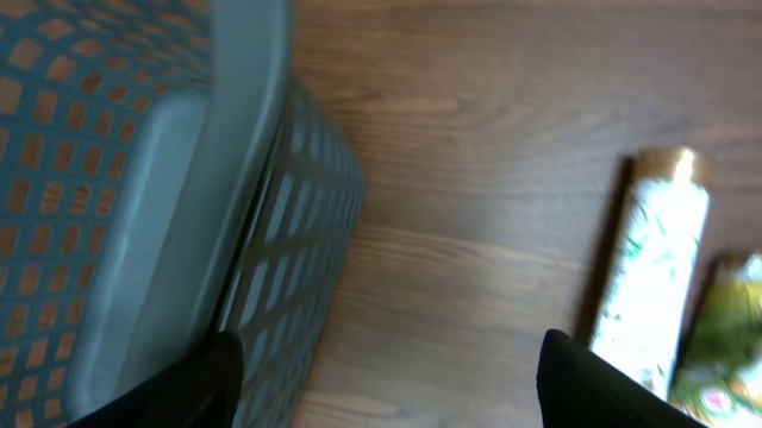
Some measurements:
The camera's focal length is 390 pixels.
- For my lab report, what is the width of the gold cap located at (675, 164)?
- 2.5 centimetres
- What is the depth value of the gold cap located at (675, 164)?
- 27.4 centimetres
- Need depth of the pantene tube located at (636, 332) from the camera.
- 27.7 centimetres
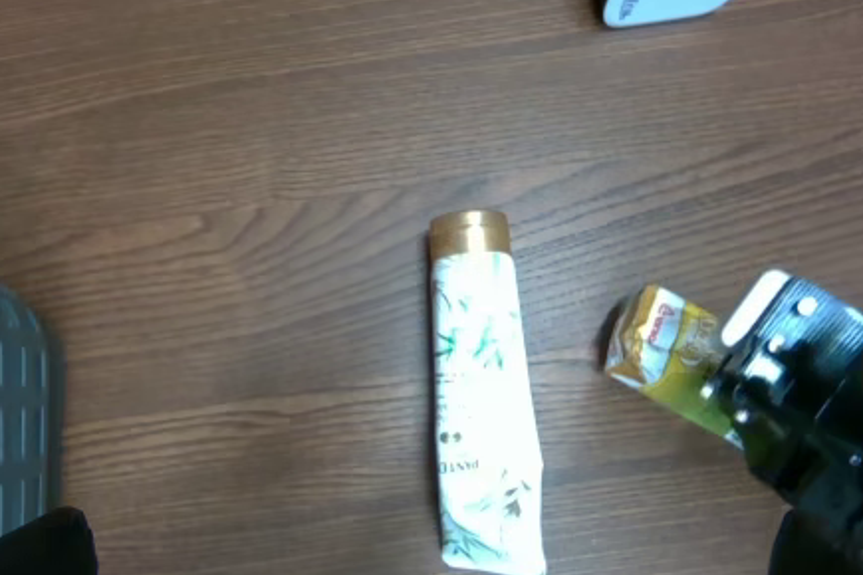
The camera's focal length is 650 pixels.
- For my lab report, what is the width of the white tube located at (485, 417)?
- 5.1 centimetres
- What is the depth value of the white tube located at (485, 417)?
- 35.6 centimetres
